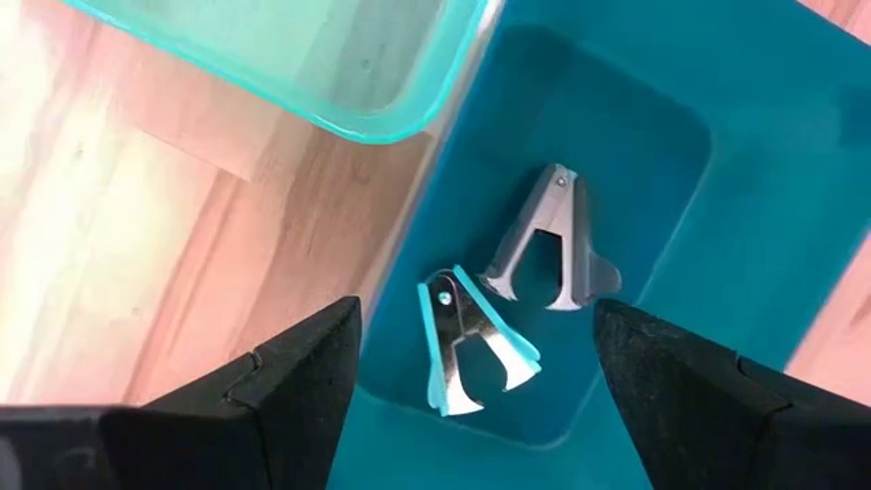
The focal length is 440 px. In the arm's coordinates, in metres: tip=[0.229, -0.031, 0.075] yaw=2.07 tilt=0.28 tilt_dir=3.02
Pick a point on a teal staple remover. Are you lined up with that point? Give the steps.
Teal staple remover: at (447, 321)
Where the gripper would land: (437, 276)
Offset right in the picture: about 0.003 m
Offset up in the picture: about -0.018 m
Picture right, in the arm's axes = (cos(yaw), sin(yaw)) = (cos(2.07), sin(2.07)) = (-0.479, 0.878)
Picture up, in the arm's axes = (-sin(yaw), cos(yaw)) = (-0.878, -0.479)
Move = offset right * picture right + offset up * picture up = 0.003 * (-0.479, 0.878) + (-0.018) * (-0.878, -0.479) = (0.014, 0.011) m
Goal = tip + move = (0.229, -0.031) + (0.014, 0.011) = (0.243, -0.020) m
Length of the move = sqrt(0.014^2 + 0.011^2) = 0.018 m
Lined up (within 0.02 m)? 0.018 < 0.02, so yes
